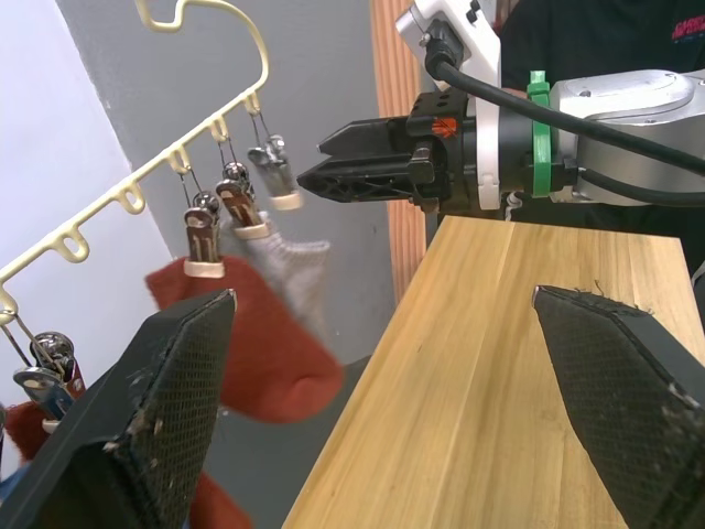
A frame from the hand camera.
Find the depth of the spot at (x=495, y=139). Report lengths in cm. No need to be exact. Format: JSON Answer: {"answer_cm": 21}
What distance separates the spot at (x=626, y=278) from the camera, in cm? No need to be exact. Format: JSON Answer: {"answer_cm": 47}
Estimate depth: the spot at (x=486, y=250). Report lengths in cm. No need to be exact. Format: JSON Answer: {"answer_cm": 55}
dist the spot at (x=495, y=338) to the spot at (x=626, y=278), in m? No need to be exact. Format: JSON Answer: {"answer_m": 0.18}
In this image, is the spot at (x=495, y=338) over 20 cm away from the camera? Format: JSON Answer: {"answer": true}
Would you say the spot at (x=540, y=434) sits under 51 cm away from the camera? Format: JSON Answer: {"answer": true}
